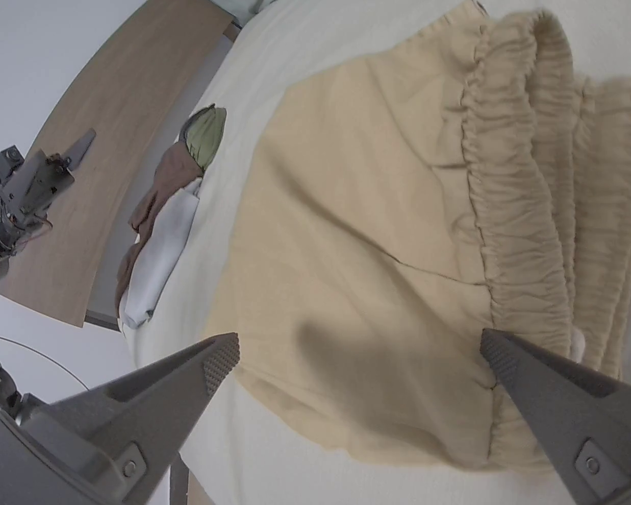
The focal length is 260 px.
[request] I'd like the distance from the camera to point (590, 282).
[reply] around 6.7 centimeters
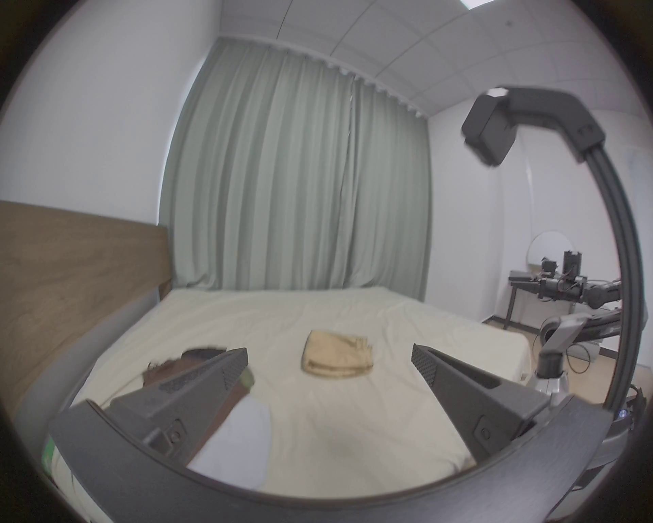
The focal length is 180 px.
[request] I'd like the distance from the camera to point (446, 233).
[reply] around 193.9 centimeters
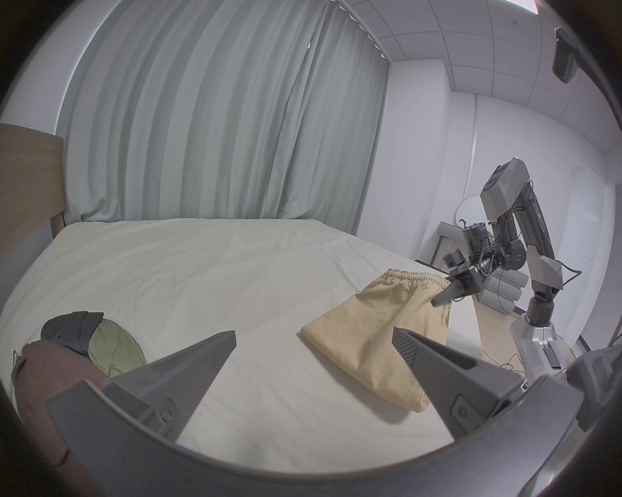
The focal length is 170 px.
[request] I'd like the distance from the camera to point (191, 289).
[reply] around 35.9 centimeters
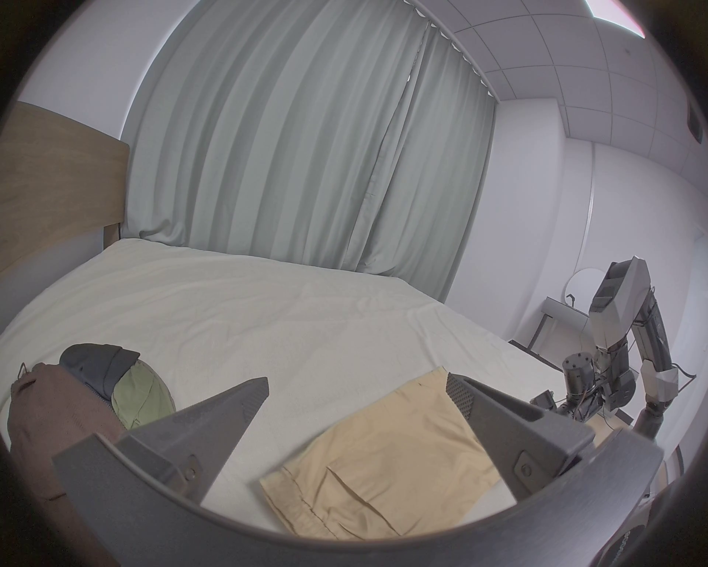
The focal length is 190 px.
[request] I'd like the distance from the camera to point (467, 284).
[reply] around 191.5 centimeters
